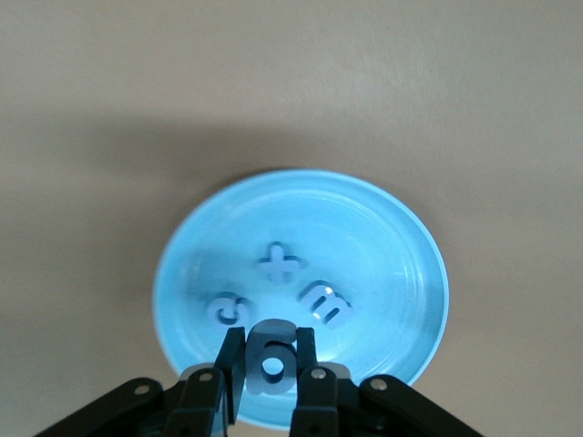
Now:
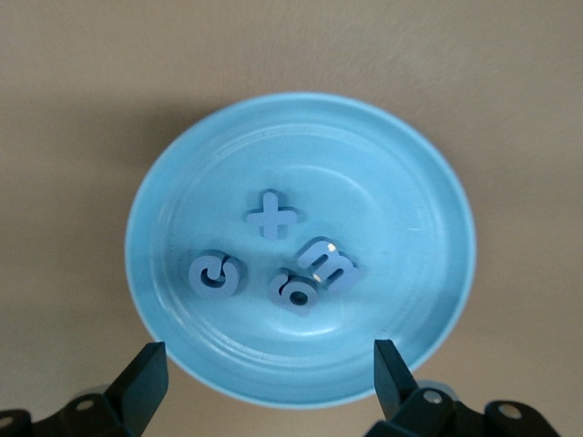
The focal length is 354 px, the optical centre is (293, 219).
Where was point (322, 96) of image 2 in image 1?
[322, 172]
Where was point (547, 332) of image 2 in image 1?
[515, 358]
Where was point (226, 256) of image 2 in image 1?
[238, 297]
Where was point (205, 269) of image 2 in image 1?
[220, 309]
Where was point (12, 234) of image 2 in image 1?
[50, 279]
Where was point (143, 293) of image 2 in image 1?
[167, 331]
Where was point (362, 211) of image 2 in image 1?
[355, 259]
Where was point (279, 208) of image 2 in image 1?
[284, 258]
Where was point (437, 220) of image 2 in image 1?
[418, 267]
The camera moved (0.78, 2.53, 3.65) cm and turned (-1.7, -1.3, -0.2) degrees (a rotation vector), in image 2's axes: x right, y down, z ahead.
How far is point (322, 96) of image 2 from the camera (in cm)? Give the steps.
In image 1: (322, 172)
Lens distortion: small
With the camera's turn undone = (322, 172) rotated by (1.7, 1.3, 0.2) degrees = (330, 161)
Disparity in y = 161 - 96 = 65 px
Pixels from centre = 161 - 219 = -58 px
Depth = (focal length * move down - pixels from centre * move ahead) / disparity = (354 * 2.53 - (-58) * 3.65) / 65 = (895.62 - (-211.7)) / 65 = 1107.32 / 65 = 17.0 cm
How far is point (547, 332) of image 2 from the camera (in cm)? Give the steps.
In image 1: (515, 358)
Lens distortion: small
With the camera's turn undone = (515, 358) rotated by (1.7, 1.3, 0.2) degrees = (523, 349)
Disparity in x = 523 - 547 = -24 px
Pixels from centre = 523 - 293 = 230 px
Depth = (focal length * move right - pixels from centre * move ahead) / disparity = (354 * 0.78 - 230 * 3.65) / (-24) = (276.12 - 839.5) / (-24) = -563.38 / (-24) = 23.5 cm
